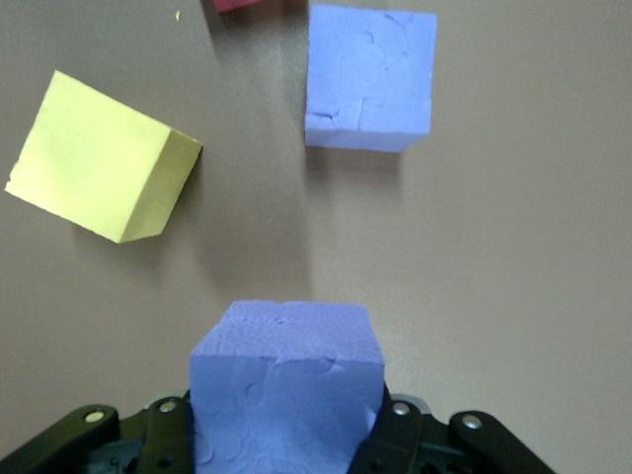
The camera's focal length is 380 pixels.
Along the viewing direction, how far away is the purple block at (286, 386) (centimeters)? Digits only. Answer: 11.1
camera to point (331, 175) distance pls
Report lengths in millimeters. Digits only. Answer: 248
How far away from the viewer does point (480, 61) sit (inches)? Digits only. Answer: 9.7
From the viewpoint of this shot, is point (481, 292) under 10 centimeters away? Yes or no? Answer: no
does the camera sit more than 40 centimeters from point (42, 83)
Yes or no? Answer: no
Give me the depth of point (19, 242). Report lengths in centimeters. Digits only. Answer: 24.2
